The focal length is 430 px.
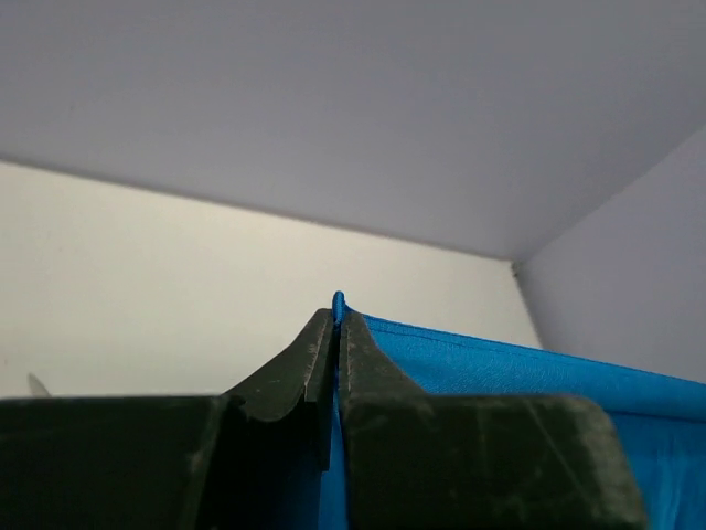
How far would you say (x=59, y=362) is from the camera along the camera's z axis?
1.746ft

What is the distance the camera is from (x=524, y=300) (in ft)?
3.467

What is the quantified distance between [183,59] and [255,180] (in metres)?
0.228

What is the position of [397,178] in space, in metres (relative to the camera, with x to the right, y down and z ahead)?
(0.076, -0.169, 0.786)

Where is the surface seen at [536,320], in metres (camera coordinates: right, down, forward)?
(0.429, 0.118, 1.022)

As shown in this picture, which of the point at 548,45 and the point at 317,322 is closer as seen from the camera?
the point at 317,322

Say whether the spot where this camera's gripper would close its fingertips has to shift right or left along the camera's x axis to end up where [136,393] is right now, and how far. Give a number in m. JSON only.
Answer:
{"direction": "left", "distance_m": 0.278}

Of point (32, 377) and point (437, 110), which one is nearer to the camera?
point (32, 377)

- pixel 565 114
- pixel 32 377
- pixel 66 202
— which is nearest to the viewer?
pixel 32 377

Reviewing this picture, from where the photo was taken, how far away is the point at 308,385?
0.084 metres

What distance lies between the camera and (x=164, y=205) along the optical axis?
2.400 ft

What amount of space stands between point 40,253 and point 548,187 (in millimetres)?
881

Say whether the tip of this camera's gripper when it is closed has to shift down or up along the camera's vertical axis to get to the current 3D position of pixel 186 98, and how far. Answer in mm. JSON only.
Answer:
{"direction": "up", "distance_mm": 259}

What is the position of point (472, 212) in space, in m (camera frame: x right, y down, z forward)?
(0.242, -0.122, 0.897)

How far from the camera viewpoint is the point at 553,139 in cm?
75.5

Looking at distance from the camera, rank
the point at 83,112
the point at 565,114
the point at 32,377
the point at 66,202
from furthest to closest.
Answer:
the point at 565,114 > the point at 66,202 > the point at 83,112 > the point at 32,377

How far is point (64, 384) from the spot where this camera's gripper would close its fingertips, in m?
0.525

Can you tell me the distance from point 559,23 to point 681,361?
0.598 m

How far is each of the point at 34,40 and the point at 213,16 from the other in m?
0.218

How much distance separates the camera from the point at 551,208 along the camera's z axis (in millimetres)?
918

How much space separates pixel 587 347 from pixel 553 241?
25.8cm

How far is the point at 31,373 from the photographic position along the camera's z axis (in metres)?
0.513

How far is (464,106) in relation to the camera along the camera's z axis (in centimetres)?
67.7

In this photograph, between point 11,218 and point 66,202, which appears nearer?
point 11,218

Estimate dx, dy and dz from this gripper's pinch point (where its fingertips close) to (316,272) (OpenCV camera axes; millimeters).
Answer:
(-68, -14, 652)

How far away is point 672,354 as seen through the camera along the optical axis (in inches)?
29.98

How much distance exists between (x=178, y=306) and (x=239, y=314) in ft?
0.304
